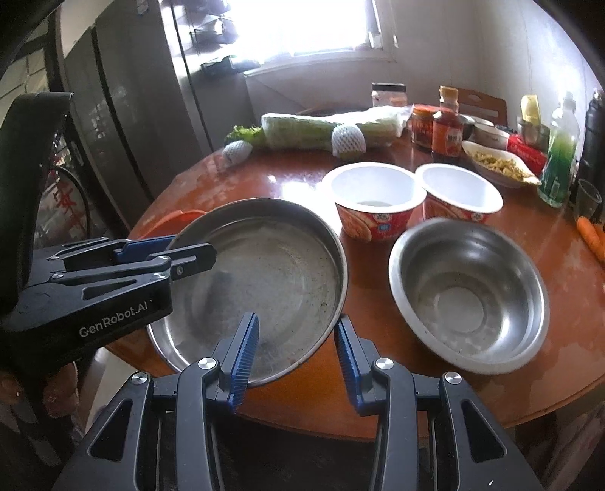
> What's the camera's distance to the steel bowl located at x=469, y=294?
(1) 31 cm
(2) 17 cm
2
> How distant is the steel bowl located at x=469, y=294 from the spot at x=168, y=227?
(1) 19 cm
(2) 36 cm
2
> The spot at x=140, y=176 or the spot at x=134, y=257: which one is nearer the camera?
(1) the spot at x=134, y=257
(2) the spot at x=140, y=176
1
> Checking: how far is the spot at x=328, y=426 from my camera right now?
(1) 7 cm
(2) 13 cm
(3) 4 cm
2
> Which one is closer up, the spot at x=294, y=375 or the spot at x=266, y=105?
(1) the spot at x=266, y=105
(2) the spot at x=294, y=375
2
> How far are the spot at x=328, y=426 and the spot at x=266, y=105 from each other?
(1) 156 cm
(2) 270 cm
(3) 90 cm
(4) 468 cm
1
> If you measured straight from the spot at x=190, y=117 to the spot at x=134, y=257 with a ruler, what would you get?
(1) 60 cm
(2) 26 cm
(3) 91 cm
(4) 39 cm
3
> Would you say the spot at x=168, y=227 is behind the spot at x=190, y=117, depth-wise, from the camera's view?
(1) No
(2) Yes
1
